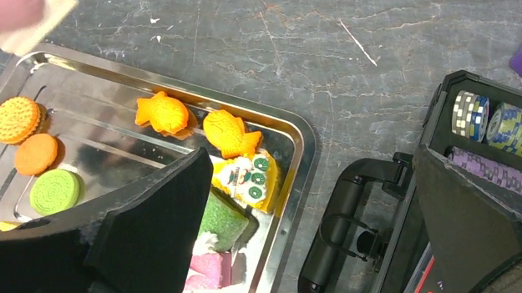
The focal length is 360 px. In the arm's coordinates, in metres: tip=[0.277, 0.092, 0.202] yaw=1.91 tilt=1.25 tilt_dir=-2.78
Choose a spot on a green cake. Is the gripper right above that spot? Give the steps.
Green cake: pixel (225, 222)
Spot straight below the gripper: (324, 206)
Gap right in the image ~ -0.080 m
Gap up in the image ~ -0.015 m
Image right, in the arm's axes = (cos(yaw), sin(yaw)) = (cos(1.91), sin(1.91)) = (-0.333, 0.943)
Image up, in the arm's axes = (-sin(yaw), cos(yaw)) = (-0.943, -0.333)
Move = gap right * image right + gap up * image up = -0.080 * (-0.333, 0.943) + (-0.015) * (-0.943, -0.333) = (0.041, -0.070) m
Goal = tip + move = (0.277, 0.092) + (0.041, -0.070) = (0.318, 0.022) m
Length of the move = sqrt(0.041**2 + (-0.070)**2) = 0.081 m
Lined up (within 0.02 m)? 0.081 >= 0.02, so no
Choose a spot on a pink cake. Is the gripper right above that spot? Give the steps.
Pink cake: pixel (210, 265)
Spot straight below the gripper: (324, 206)
Gap right in the image ~ -0.092 m
Gap up in the image ~ -0.048 m
Image right, in the arm's axes = (cos(yaw), sin(yaw)) = (cos(1.91), sin(1.91)) = (-0.333, 0.943)
Image up, in the arm's axes = (-sin(yaw), cos(yaw)) = (-0.943, -0.333)
Move = gap right * image right + gap up * image up = -0.092 * (-0.333, 0.943) + (-0.048) * (-0.943, -0.333) = (0.076, -0.071) m
Goal = tip + move = (0.277, 0.092) + (0.076, -0.071) = (0.353, 0.021) m
Length of the move = sqrt(0.076**2 + (-0.071)**2) = 0.104 m
Lined up (within 0.02 m)? 0.104 >= 0.02, so no
